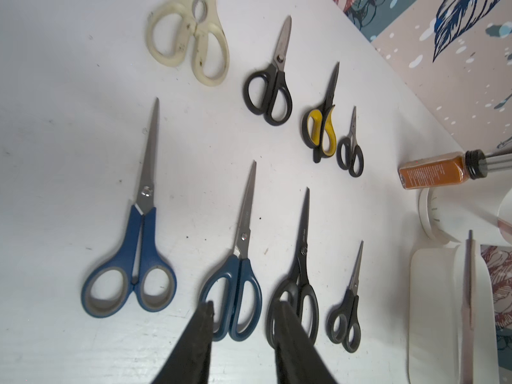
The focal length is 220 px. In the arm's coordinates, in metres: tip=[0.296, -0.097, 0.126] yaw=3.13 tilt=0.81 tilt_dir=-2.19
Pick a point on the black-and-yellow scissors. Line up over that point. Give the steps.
Black-and-yellow scissors: pixel (320, 114)
Going straight down, the gripper lands at: (178, 268)
Error right in the image ≈ 0.184 m
Error up in the image ≈ 0.181 m
Image right, in the arm's axes = (cos(yaw), sin(yaw)) = (cos(3.13), sin(3.13)) = (-1.000, 0.012)
Image up, in the arm's axes = (-sin(yaw), cos(yaw)) = (-0.012, -1.000)
Move = error right · image right + error up · image up = 0.184 · (-1.000, 0.012) + 0.181 · (-0.012, -1.000) = (-0.186, -0.179) m
New position = tip + move = (0.296, -0.097) + (-0.186, -0.179) = (0.110, -0.276) m
Length of the move = √((-0.186)² + (-0.179)²) = 0.258 m
Lined up to begin with (within 0.02 m)? 0.258 ≥ 0.02, so no
